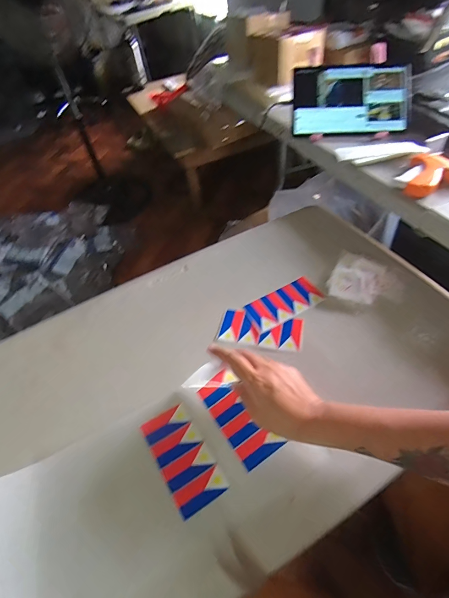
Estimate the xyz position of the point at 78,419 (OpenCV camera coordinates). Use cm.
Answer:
(-19.7, 16.2, 45.4)

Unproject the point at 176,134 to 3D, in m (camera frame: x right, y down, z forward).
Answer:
(-0.222, -0.756, 1.552)

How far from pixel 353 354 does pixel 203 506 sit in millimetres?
280

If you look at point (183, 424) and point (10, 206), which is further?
point (10, 206)

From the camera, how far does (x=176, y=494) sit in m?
0.390

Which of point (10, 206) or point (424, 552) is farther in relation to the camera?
point (10, 206)

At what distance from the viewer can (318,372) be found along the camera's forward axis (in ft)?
1.577

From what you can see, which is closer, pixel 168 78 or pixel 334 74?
pixel 334 74

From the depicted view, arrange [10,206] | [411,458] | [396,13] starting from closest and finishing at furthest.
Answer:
1. [411,458]
2. [396,13]
3. [10,206]

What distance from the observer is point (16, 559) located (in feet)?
1.111

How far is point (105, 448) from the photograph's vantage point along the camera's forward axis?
0.439 meters

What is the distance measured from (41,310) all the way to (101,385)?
105.3 cm

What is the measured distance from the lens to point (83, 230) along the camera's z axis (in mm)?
1640

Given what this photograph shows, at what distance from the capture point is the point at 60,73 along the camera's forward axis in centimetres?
142.4

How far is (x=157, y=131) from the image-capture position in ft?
5.178

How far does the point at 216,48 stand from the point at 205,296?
1336 millimetres

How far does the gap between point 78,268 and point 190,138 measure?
77.9 cm

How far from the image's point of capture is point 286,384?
1.281 feet

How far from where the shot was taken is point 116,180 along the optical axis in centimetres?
177.0

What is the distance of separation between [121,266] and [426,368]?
133.3cm

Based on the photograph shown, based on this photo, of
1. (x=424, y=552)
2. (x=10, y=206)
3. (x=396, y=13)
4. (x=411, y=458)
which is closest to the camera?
(x=411, y=458)

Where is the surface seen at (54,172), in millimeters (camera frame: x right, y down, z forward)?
(-1143, -850, 2263)

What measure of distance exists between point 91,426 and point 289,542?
27.8cm
